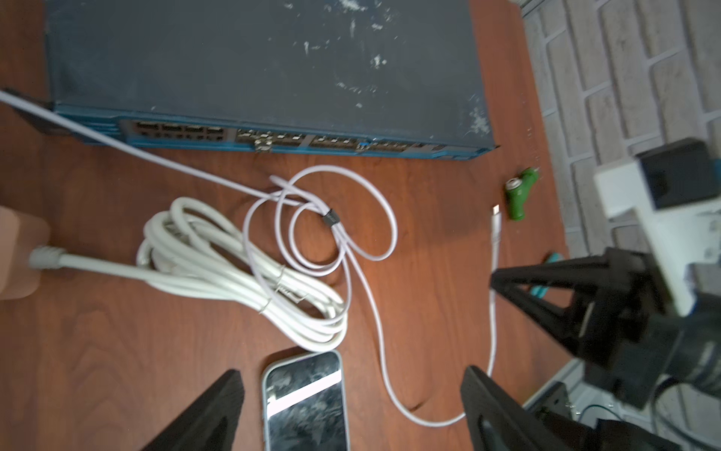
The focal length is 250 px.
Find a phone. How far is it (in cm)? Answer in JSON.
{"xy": [304, 390], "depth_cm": 22.9}
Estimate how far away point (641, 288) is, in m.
0.175
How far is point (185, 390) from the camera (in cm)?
19.4
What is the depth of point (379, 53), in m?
0.268
